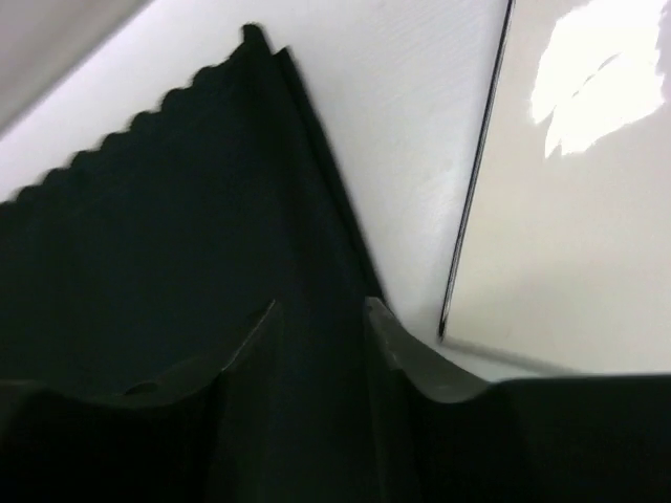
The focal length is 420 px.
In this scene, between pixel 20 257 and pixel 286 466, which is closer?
pixel 286 466

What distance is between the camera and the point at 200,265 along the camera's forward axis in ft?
0.944

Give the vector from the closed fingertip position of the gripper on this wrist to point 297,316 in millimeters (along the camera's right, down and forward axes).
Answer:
(-20, 19, 106)

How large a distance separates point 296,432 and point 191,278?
0.414 feet

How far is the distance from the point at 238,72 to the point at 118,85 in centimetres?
12.7

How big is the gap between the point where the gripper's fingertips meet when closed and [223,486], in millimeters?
78

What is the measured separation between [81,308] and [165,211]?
116mm

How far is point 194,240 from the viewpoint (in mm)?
290

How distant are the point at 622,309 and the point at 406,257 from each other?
11.1cm

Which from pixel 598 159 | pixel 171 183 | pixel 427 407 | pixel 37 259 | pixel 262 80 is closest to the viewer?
pixel 427 407

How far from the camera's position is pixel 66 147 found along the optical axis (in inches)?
13.95

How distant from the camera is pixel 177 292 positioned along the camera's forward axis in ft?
0.972

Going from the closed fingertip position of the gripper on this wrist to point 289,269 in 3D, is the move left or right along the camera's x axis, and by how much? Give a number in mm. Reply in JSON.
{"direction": "left", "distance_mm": 24}

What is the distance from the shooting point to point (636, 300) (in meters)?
0.200

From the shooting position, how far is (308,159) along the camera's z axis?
0.807 ft

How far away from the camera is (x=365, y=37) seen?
0.256 metres

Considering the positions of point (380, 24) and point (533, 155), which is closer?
point (533, 155)

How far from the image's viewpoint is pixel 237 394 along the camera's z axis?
0.282 feet

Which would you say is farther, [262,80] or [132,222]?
[132,222]

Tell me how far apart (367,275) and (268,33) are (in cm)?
18.1

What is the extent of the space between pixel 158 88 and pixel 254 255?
160mm

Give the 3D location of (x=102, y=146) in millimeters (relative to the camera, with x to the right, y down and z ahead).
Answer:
(-187, -86, 327)

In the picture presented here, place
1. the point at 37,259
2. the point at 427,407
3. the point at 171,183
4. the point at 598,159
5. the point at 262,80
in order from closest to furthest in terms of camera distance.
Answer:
the point at 427,407 < the point at 598,159 < the point at 262,80 < the point at 171,183 < the point at 37,259

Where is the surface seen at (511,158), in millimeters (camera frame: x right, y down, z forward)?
(94, -52, 223)

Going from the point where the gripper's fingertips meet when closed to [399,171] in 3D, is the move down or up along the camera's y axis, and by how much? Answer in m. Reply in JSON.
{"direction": "up", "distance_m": 0.068}

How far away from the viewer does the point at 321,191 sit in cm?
24.2

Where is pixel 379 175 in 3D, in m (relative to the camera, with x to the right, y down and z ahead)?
(0.025, -0.048, 0.250)
